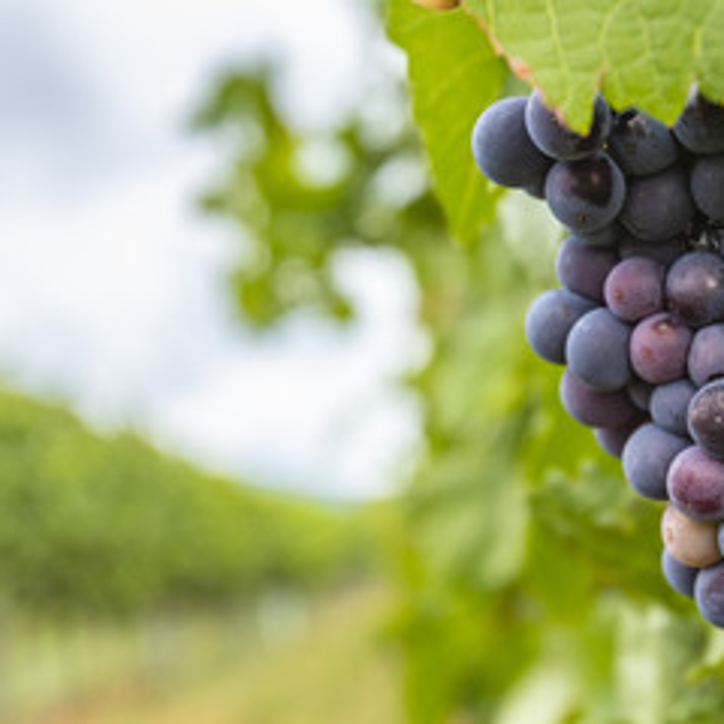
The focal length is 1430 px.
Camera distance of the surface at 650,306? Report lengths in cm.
26
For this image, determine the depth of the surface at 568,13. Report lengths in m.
0.23
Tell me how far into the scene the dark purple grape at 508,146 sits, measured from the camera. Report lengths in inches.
10
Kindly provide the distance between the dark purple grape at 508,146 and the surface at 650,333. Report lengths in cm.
4
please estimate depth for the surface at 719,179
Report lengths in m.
0.25
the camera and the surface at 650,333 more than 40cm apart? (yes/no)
No.
